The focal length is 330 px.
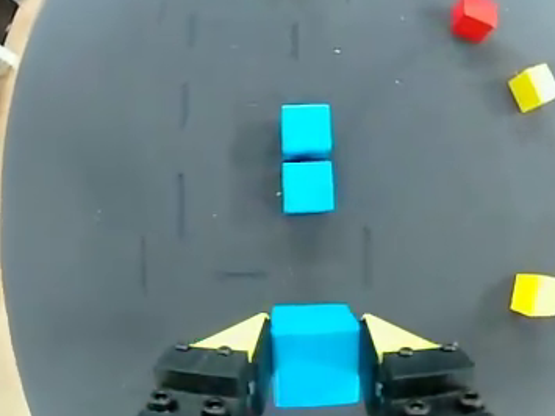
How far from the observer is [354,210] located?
225 mm

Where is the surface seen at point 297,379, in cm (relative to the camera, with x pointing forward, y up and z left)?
(10.2, -5.9, -0.6)

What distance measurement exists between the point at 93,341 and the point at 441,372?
274 mm

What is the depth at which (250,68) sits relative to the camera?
23.5 cm

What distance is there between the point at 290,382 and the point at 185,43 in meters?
0.252

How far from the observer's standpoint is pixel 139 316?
0.232m

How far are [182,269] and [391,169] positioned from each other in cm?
16.8

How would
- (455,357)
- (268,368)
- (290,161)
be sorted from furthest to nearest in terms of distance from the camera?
(290,161) > (268,368) > (455,357)

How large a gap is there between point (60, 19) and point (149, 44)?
0.140 m

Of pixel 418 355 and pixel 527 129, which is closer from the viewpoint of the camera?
pixel 418 355

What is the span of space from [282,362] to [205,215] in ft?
0.484

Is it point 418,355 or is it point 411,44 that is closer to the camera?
point 418,355

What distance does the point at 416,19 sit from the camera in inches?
8.95

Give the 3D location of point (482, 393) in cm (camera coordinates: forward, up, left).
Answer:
(21.1, -16.5, -17.1)

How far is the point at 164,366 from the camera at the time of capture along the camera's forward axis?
7.1 cm

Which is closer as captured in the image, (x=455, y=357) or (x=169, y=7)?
(x=455, y=357)

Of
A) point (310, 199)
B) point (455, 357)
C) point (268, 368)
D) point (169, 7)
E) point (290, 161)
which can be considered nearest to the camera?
point (455, 357)

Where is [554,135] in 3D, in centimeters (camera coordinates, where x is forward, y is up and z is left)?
(21.5, 6.4, -24.9)

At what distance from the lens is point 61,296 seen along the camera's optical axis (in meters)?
0.237

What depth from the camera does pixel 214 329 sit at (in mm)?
228

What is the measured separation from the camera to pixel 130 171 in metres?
0.237

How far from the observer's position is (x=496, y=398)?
0.685ft

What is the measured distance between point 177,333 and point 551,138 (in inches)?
14.07
